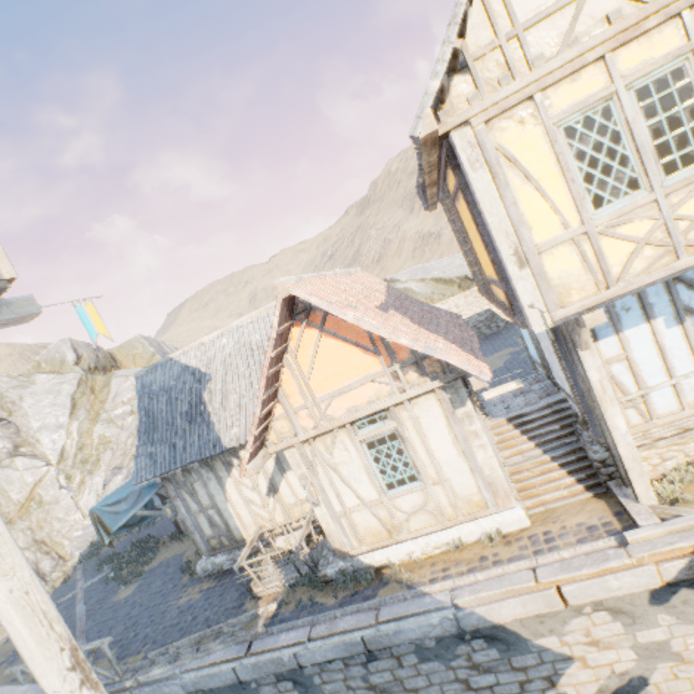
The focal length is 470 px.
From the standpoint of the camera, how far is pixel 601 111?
640 cm

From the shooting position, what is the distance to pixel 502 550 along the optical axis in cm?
898

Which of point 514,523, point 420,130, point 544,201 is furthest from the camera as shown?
point 514,523

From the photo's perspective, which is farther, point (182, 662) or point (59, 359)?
point (59, 359)

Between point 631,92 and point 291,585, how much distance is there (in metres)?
11.1

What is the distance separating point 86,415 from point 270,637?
29.6 m

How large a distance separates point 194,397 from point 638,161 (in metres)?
11.9

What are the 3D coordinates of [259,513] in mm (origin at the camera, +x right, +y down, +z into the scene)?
(-2560, 4849, 13267)

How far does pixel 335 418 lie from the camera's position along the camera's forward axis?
379 inches

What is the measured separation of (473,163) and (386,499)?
663 centimetres

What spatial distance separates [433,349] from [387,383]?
146 cm

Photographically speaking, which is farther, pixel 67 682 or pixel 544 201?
pixel 544 201

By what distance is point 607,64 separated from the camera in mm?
6264

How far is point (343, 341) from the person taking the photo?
931 centimetres

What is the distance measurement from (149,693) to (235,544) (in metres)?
4.45

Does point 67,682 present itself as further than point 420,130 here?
No

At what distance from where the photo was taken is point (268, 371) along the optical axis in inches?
342

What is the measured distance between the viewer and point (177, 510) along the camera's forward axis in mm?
14441

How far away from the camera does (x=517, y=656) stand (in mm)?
7923

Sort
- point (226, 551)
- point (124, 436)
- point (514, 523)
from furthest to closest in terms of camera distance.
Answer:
point (124, 436) > point (226, 551) > point (514, 523)

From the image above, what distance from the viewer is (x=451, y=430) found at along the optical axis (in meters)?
9.44

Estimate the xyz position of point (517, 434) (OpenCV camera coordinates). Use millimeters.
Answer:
(3894, 2066, 10978)

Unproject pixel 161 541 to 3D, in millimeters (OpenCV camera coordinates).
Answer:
(-7694, 8093, 18687)
